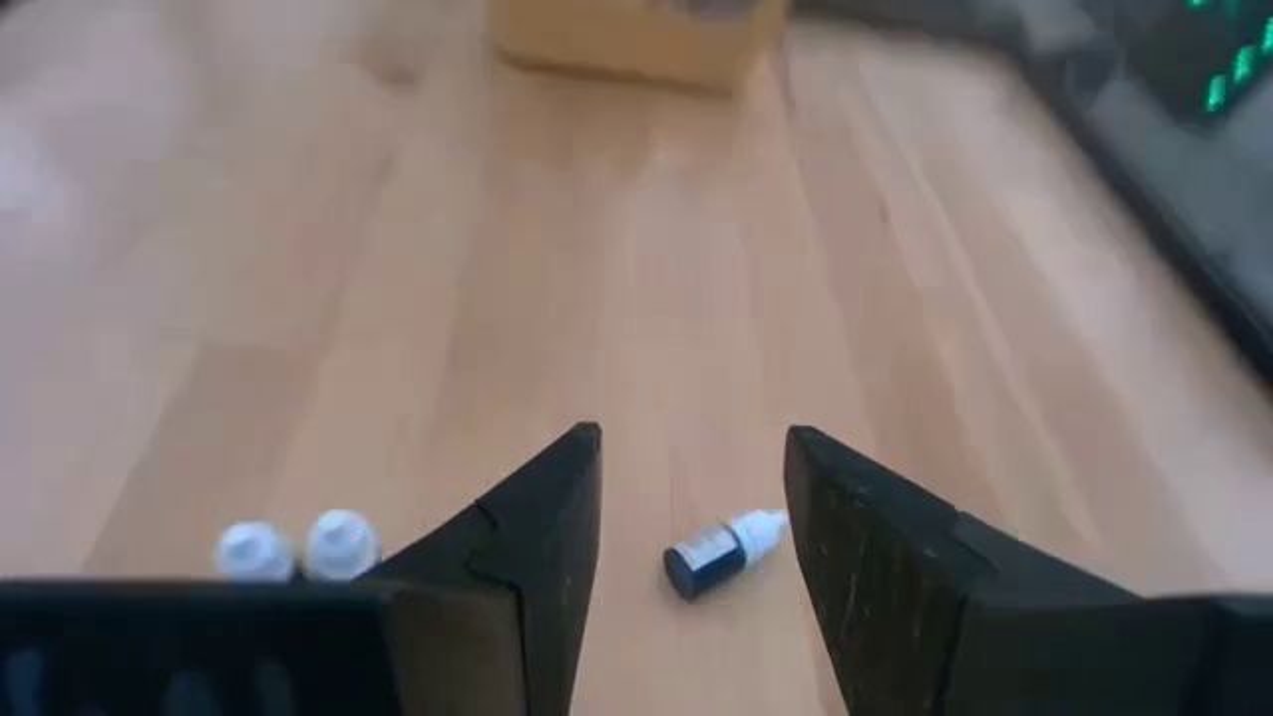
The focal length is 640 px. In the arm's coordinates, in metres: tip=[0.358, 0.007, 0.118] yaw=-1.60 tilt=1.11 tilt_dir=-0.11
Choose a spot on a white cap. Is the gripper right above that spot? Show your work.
White cap: pixel (343, 547)
Where the gripper would land: (605, 680)
Error right in the picture: about -0.078 m
Error up in the picture: about 0.018 m
Picture right, in the arm's axes = (cos(yaw), sin(yaw)) = (cos(-1.60), sin(-1.60)) = (-0.029, -1.000)
Picture up, in the arm's axes = (-sin(yaw), cos(yaw)) = (1.000, -0.029)
Move = error right * picture right + error up * picture up = -0.078 * (-0.029, -1.000) + 0.018 * (1.000, -0.029) = (0.020, 0.077) m
Target = tip + move = (0.358, 0.007) + (0.020, 0.077) = (0.378, 0.084) m
Distance to move = sqrt(0.020^2 + 0.077^2) = 0.080 m
Lined up (within 0.02 m)? 0.080 >= 0.02, so no
